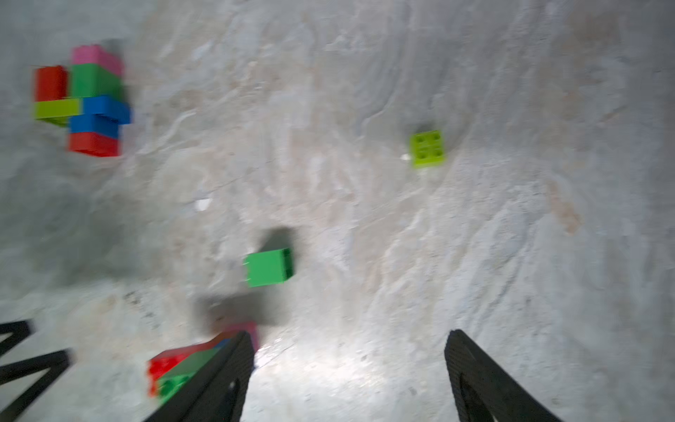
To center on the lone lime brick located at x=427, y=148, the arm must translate right.
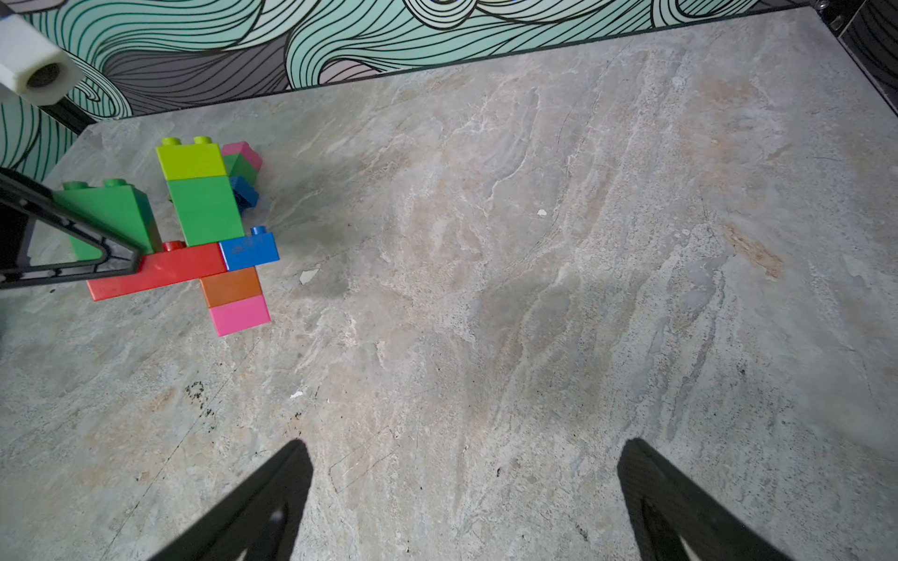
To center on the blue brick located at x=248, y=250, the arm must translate left.
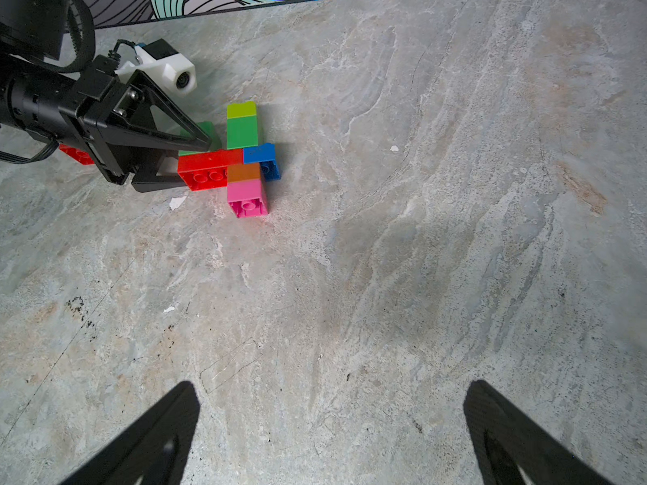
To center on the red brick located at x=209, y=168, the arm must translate left.
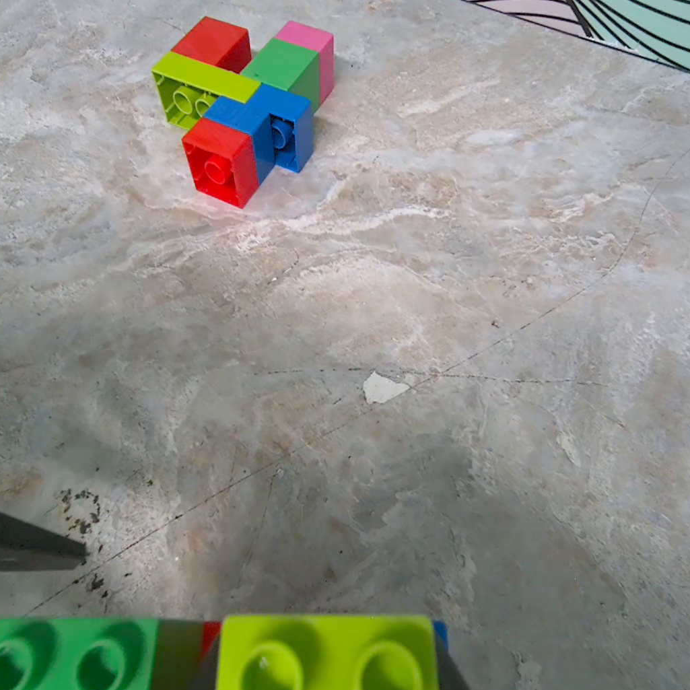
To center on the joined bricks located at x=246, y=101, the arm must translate left.
